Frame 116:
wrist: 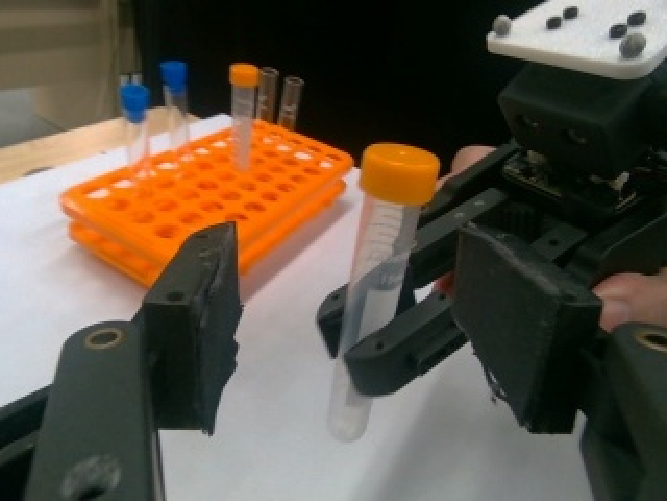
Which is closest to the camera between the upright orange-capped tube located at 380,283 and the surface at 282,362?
the upright orange-capped tube located at 380,283
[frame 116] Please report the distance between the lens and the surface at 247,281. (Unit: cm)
34.0 cm
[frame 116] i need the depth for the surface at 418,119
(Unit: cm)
106.1 cm
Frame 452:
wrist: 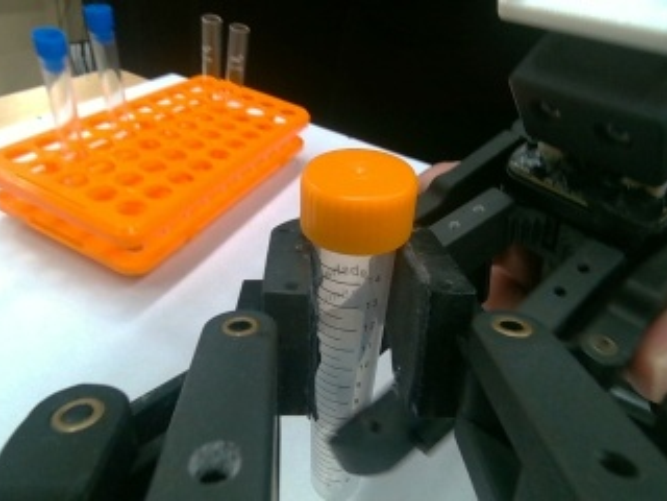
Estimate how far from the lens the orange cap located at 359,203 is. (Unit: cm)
8.2 cm
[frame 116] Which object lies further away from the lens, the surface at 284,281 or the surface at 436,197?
the surface at 284,281
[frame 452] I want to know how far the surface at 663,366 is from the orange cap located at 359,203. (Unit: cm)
8.3 cm
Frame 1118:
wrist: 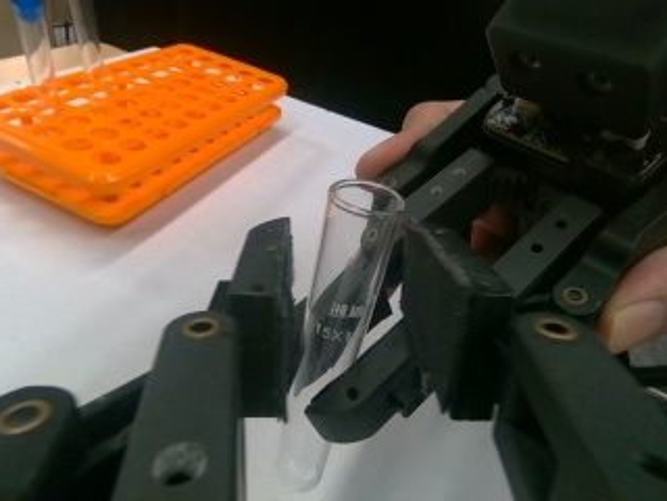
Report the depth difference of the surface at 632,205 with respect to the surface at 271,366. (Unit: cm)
4.2 cm
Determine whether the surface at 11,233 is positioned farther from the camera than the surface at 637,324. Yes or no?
yes
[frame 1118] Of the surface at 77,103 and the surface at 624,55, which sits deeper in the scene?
the surface at 77,103
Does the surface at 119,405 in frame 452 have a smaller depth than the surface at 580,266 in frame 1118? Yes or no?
yes
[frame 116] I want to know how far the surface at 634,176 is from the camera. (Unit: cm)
16.0 cm
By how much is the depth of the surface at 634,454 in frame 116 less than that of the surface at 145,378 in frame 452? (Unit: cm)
16.2 cm
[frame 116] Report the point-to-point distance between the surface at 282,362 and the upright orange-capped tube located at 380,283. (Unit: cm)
16.4 cm
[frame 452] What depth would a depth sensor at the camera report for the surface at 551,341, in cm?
7.0 cm
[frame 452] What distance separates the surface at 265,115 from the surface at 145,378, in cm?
25.2 cm
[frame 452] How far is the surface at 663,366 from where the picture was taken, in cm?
10.8 cm
